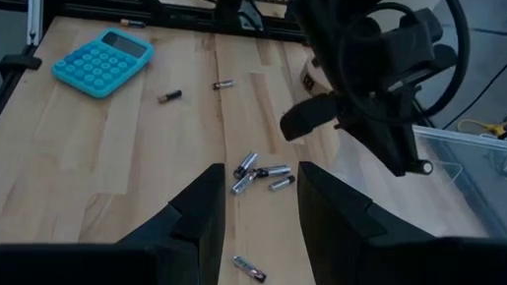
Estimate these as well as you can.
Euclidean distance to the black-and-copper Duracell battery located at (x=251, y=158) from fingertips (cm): 37.5
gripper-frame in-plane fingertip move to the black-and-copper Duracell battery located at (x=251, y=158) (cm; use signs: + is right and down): 2.8, 16.8
